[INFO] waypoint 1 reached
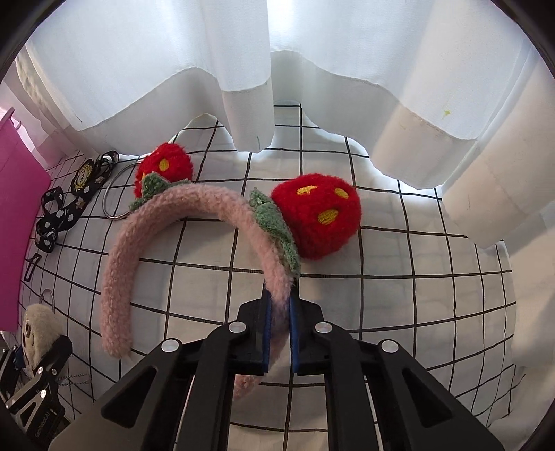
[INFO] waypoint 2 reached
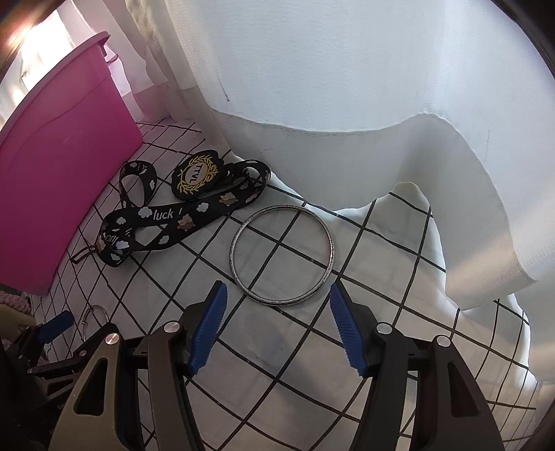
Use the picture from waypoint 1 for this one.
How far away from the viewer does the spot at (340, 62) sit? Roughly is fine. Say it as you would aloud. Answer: One hundred twenty-nine millimetres.
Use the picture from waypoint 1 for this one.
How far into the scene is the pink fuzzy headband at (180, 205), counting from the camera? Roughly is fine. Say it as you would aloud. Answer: One hundred forty-eight millimetres.
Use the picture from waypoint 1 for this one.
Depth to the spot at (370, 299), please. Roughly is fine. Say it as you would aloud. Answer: One hundred thirty-nine millimetres.
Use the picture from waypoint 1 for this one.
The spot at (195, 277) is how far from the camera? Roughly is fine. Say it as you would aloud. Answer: One hundred forty-seven millimetres.
